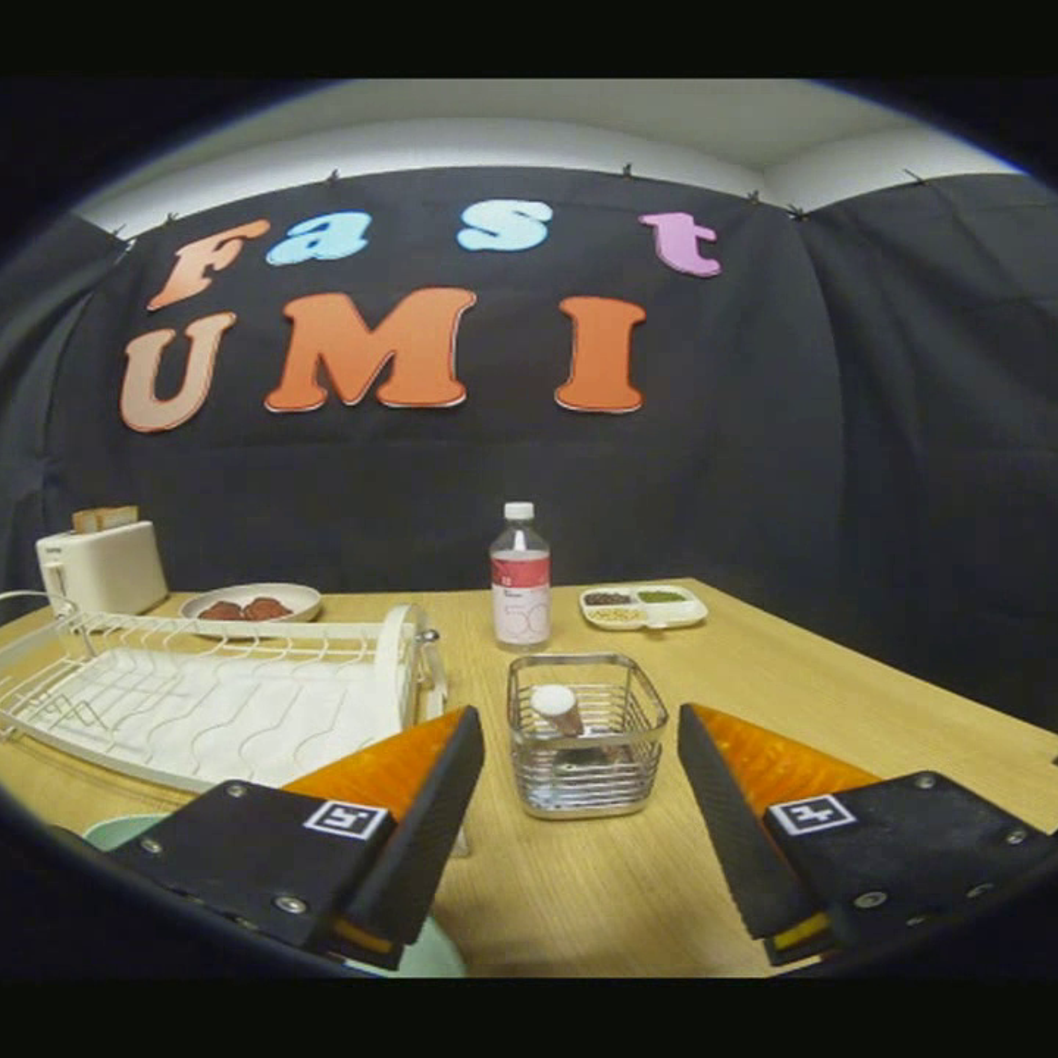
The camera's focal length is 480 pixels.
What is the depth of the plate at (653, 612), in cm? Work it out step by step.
Physical size: about 16.6 cm
Opposite edges: (581, 606), (706, 606)
Size in pixels = 706 - 581 = 125 px
Depth = focal length * physical size / size in pixels = 480 * 16.6 / 125 = 63.7 cm
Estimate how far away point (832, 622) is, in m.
0.884
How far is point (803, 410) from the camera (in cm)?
81.4
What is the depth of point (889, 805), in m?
0.064
